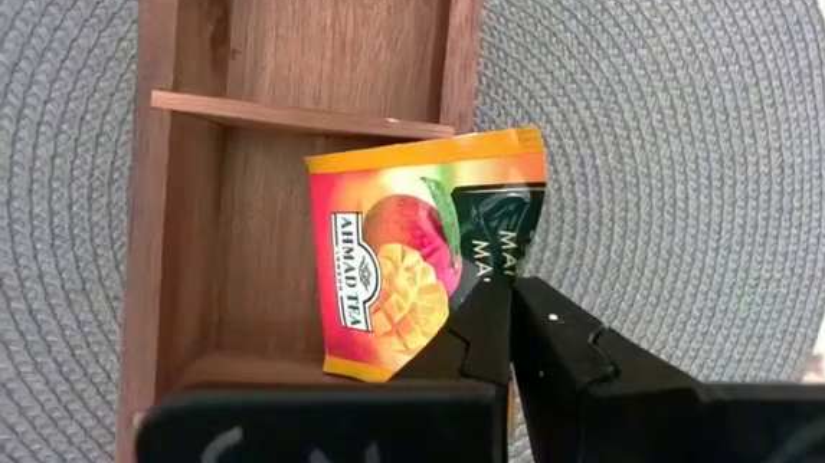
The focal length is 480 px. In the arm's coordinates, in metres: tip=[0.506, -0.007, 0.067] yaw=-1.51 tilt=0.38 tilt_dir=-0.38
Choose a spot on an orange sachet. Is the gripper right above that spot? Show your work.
Orange sachet: pixel (421, 279)
Spot straight below the gripper: (463, 254)
Offset right in the image ≈ -0.020 m
Offset up in the image ≈ 0.001 m
Image right, in the arm's axes = (cos(yaw), sin(yaw)) = (cos(-1.51), sin(-1.51)) = (0.061, -0.998)
Image up, in the arm's axes = (-sin(yaw), cos(yaw)) = (0.998, 0.061)
Move = offset right × image right + offset up × image up = -0.020 × (0.061, -0.998) + 0.001 × (0.998, 0.061) = (0.000, 0.020) m
Target = tip + move = (0.506, -0.007) + (0.000, 0.020) = (0.506, 0.013) m
Distance to move = √(0.000² + 0.020²) = 0.02000 m
Lined up (within 0.02 m)? 0.02000 ≥ 0.02, so no
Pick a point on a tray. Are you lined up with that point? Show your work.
Tray: pixel (174, 233)
Spot straight below the gripper: (463, 254)
Offset right in the image ≈ -0.082 m
Offset up in the image ≈ 0.012 m
Image right, in the arm's axes = (cos(yaw), sin(yaw)) = (cos(-1.51), sin(-1.51)) = (0.061, -0.998)
Image up, in the arm's axes = (-sin(yaw), cos(yaw)) = (0.998, 0.061)
Move = offset right × image right + offset up × image up = -0.082 × (0.061, -0.998) + 0.012 × (0.998, 0.061) = (0.007, 0.083) m
Target = tip + move = (0.506, -0.007) + (0.007, 0.083) = (0.513, 0.076) m
Distance to move = √(0.007² + 0.083²) = 0.083 m
Lined up (within 0.02 m)? 0.083 ≥ 0.02, so no
